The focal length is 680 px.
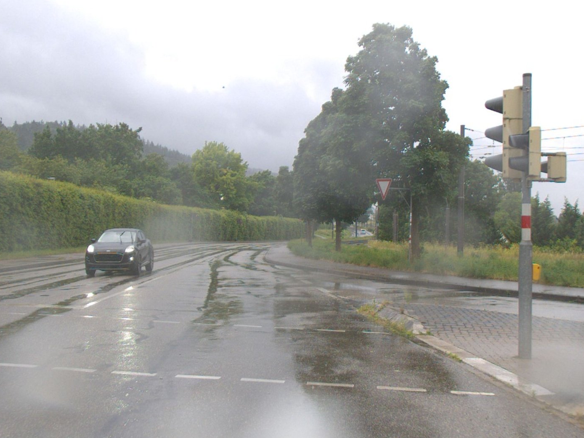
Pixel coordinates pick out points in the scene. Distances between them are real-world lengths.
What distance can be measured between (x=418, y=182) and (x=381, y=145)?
7.09ft

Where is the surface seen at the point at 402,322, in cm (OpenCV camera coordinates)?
(182, 163, 1129)

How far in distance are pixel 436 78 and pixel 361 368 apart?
20.2m

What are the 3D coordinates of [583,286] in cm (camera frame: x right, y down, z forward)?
(822, 182, 1949)

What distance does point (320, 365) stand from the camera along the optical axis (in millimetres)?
7635

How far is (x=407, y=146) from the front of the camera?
96.0 feet

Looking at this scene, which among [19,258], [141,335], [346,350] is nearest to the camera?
[346,350]

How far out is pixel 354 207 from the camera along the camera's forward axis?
3698 cm

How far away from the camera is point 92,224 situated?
47.2 meters

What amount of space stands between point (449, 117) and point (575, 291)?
37.9 ft

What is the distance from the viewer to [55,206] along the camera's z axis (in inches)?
1548

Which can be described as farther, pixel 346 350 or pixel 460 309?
pixel 460 309

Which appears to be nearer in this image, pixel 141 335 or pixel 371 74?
pixel 141 335

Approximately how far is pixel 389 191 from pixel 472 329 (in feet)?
47.4

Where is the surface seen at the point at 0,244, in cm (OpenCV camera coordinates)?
(-1390, 117, 3190)

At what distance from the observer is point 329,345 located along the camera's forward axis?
365 inches

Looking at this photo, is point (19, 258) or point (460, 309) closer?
point (460, 309)

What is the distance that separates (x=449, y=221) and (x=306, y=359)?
194 ft

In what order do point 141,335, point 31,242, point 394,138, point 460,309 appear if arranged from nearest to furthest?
point 141,335 → point 460,309 → point 394,138 → point 31,242

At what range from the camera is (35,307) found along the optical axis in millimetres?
12569

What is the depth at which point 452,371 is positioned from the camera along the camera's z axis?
7.62 metres

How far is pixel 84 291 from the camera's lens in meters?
16.1

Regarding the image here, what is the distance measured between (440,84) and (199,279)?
13277 mm
